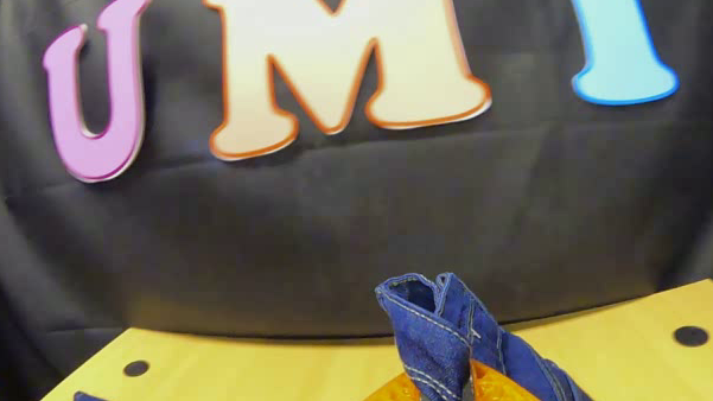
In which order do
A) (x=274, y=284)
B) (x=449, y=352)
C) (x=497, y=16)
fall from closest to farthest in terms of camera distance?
(x=449, y=352) < (x=497, y=16) < (x=274, y=284)

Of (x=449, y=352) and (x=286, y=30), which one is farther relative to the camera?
(x=286, y=30)

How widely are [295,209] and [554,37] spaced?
0.39 m

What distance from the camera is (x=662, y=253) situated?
44.4 centimetres

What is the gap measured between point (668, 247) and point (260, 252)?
0.61 meters

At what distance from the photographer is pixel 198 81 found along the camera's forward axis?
41.7 centimetres

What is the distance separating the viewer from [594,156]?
401mm

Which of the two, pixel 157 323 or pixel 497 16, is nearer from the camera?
pixel 497 16

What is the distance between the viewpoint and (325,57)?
1.296 ft

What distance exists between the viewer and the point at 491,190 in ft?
1.40

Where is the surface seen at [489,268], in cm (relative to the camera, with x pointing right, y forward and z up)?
(17.0, 46.4, -10.3)

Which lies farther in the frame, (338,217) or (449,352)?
(338,217)

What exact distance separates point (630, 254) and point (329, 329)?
46.8 centimetres

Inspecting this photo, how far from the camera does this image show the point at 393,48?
1.263 ft

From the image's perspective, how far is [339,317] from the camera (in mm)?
518

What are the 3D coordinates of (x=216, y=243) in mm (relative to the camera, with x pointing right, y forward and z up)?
(-195, 494, -66)

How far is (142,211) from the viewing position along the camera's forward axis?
1.613 ft

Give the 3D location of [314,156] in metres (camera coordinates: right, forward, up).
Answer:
(-0.049, 0.433, 0.057)

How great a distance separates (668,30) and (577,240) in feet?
1.21

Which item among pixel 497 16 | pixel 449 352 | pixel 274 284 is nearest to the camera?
pixel 449 352

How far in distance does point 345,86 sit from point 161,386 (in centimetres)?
53.6

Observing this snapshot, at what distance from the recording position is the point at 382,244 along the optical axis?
465mm

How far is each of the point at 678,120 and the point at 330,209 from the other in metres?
0.49
